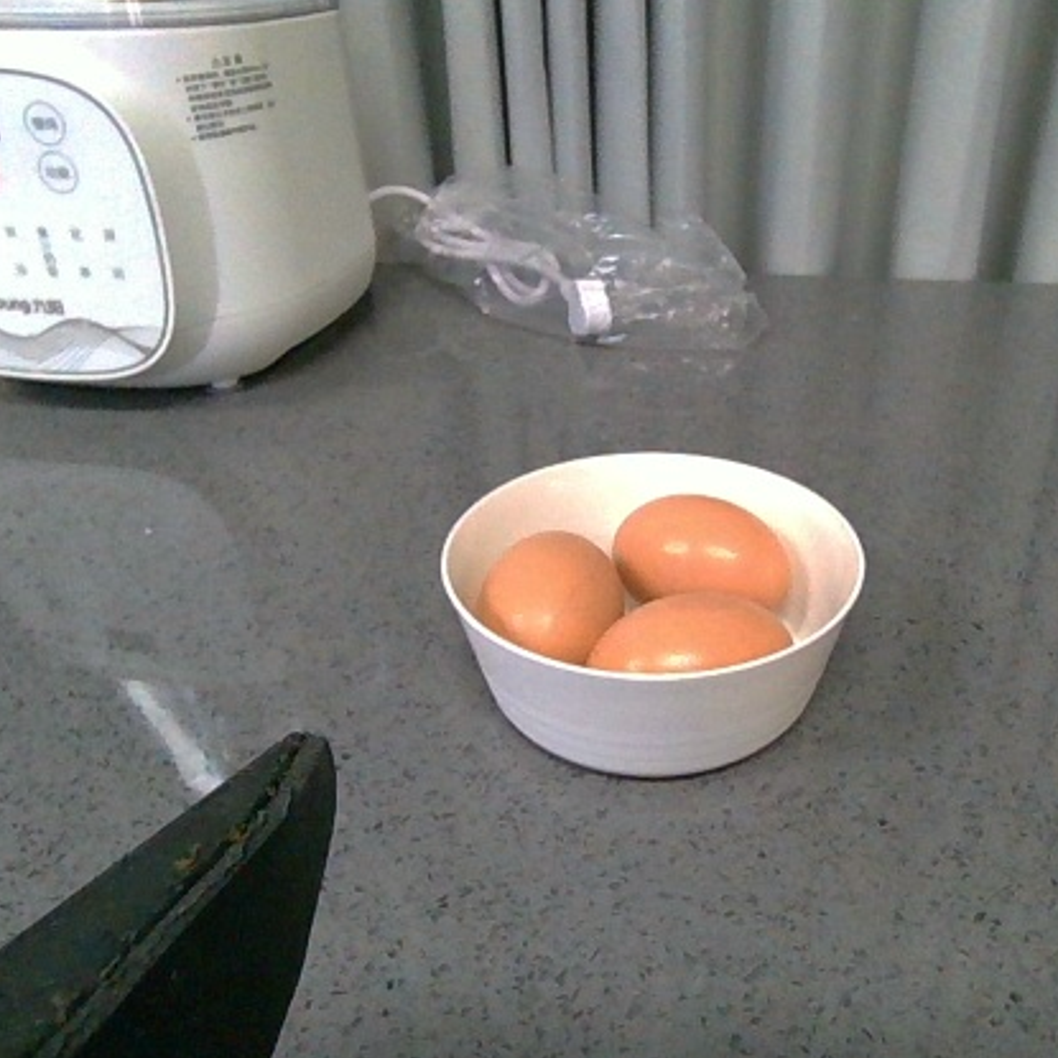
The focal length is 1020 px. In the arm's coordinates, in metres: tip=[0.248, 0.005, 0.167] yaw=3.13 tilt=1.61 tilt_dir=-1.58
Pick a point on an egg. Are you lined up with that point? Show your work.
Egg: pixel (692, 630)
Where the gripper would land, going straight down: below the picture
Offset right in the picture ≈ 0.000 m
Offset up in the picture ≈ 0.137 m
Picture right, in the arm's axes = (cos(yaw), sin(yaw)) = (cos(3.13), sin(3.13)) = (-1.000, 0.012)
Picture up, in the arm's axes = (-sin(yaw), cos(yaw)) = (-0.012, -1.000)
Move = offset right * picture right + offset up * picture up = 0.000 * (-1.000, 0.012) + 0.137 * (-0.012, -1.000) = (-0.002, -0.137) m
New position = tip + move = (0.248, 0.005) + (-0.002, -0.137) = (0.246, -0.132) m
Distance to move = sqrt((-0.002)^2 + (-0.137)^2) = 0.137 m
Lined up (within 0.02 m)? 0.137 >= 0.02, so no
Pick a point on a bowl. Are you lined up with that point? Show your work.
Bowl: pixel (630, 725)
Where the gripper would land, going straight down: below the picture
Offset right in the picture ≈ -0.015 m
Offset up in the picture ≈ 0.120 m
Picture right, in the arm's axes = (cos(yaw), sin(yaw)) = (cos(3.13), sin(3.13)) = (-1.000, 0.012)
Picture up, in the arm's axes = (-sin(yaw), cos(yaw)) = (-0.012, -1.000)
Move = offset right * picture right + offset up * picture up = -0.015 * (-1.000, 0.012) + 0.120 * (-0.012, -1.000) = (0.014, -0.120) m
New position = tip + move = (0.248, 0.005) + (0.014, -0.120) = (0.262, -0.115) m
Distance to move = sqrt(0.014^2 + (-0.120)^2) = 0.121 m
Lined up (within 0.02 m)? 0.121 >= 0.02, so no
